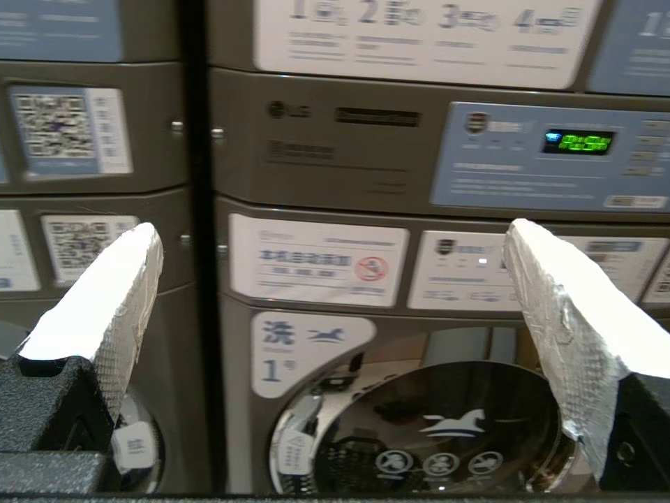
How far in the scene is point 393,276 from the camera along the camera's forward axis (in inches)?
20.51

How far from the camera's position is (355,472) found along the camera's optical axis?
71.6cm

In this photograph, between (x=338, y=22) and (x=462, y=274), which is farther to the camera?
(x=462, y=274)

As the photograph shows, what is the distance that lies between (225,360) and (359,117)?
36.6 cm

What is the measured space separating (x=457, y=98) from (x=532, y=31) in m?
0.078

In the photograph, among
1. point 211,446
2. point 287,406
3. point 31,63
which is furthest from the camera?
point 211,446

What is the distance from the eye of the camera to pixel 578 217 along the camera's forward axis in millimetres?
500

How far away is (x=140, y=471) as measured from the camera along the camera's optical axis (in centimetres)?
69.2

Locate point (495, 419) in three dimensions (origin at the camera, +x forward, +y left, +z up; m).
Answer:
(0.690, -0.234, -0.248)

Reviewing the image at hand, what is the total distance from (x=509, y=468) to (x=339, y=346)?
0.399m

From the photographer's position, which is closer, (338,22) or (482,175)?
(338,22)

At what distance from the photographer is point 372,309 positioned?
21.44 inches

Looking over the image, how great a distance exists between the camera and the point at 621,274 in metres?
0.550

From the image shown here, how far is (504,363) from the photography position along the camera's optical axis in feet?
2.043

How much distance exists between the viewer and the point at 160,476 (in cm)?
71.0

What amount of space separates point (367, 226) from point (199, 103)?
22.1 cm

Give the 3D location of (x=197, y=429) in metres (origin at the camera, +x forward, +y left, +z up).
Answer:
(0.700, 0.219, -0.281)

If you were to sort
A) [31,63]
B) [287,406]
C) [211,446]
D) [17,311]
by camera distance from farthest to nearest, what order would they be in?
[211,446], [287,406], [17,311], [31,63]

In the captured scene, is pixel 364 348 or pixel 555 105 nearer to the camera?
pixel 555 105

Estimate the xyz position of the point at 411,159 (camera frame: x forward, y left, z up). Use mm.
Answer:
(450, -73, 89)

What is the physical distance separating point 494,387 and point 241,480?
0.430m

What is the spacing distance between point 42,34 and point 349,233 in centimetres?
33.9

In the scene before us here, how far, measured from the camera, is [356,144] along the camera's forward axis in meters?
0.440
